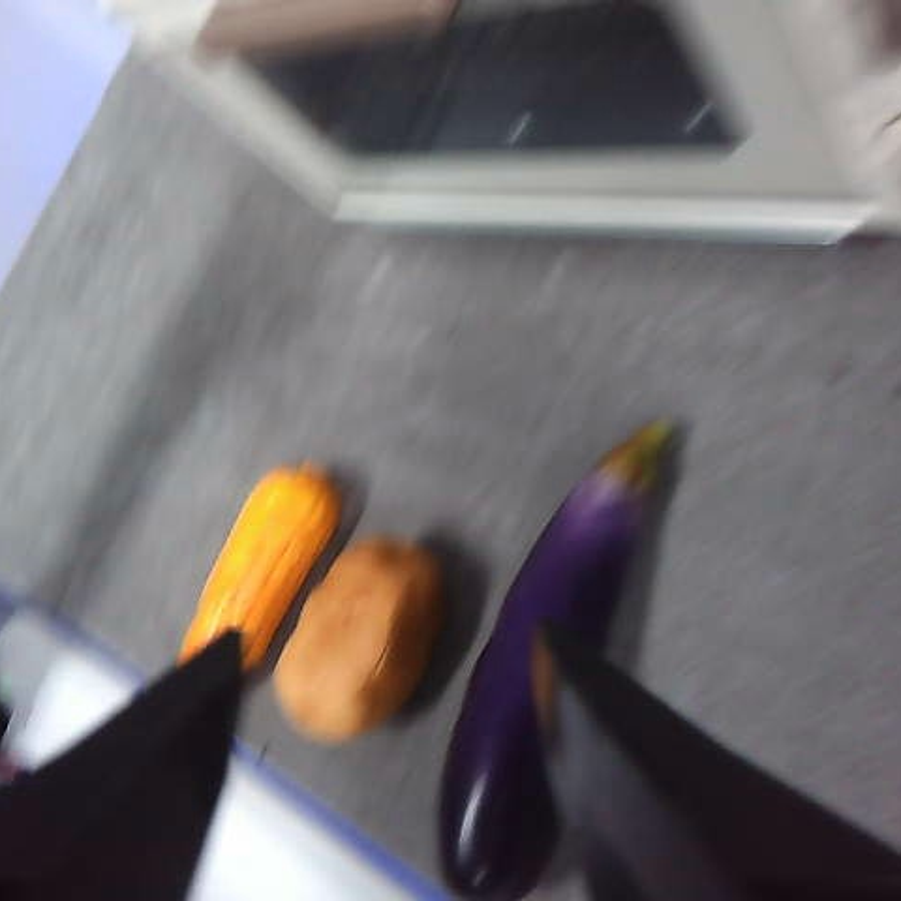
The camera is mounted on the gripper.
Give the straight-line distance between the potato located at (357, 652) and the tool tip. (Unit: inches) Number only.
9.2
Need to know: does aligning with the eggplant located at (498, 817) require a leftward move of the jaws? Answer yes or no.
No.
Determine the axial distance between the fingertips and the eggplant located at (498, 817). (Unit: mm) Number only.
126
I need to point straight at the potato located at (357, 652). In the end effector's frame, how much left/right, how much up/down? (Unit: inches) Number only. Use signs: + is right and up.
[-0.5, -5.3]
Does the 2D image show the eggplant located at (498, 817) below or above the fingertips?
Below.
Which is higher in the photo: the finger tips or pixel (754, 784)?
The finger tips.
